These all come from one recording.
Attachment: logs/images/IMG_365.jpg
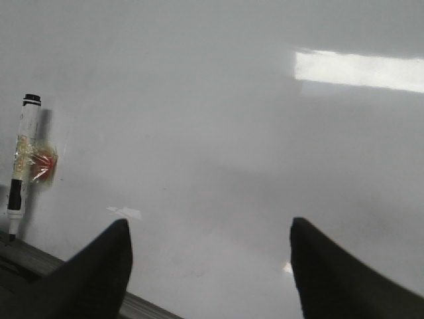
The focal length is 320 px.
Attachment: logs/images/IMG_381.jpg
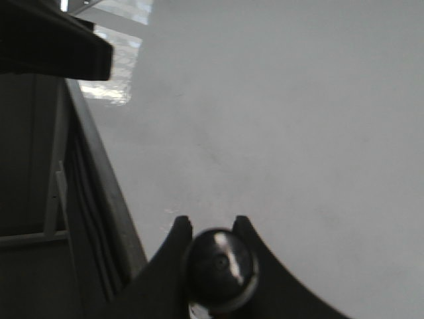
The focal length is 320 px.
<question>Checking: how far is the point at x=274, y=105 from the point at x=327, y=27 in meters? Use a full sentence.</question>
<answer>The distance of the point at x=274, y=105 from the point at x=327, y=27 is about 0.138m.</answer>
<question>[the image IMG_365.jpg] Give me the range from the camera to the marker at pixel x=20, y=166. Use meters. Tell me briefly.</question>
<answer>The depth of the marker at pixel x=20, y=166 is 0.322m.</answer>
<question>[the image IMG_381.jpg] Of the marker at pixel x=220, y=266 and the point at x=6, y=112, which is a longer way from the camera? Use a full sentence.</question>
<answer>Of the marker at pixel x=220, y=266 and the point at x=6, y=112, the one with the larger depth is the point at x=6, y=112.</answer>
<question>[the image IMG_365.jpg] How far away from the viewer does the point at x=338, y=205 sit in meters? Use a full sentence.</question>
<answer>Along the camera's viewing axis, the point at x=338, y=205 is 0.244m out.</answer>
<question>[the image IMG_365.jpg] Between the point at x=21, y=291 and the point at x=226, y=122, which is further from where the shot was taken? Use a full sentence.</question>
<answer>Between the point at x=21, y=291 and the point at x=226, y=122, the one that lies farther from the camera is the point at x=226, y=122.</answer>
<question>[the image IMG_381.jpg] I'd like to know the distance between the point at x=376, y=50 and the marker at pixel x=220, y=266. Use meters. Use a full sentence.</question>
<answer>The 3D distance between the point at x=376, y=50 and the marker at pixel x=220, y=266 comes to 0.380m.</answer>
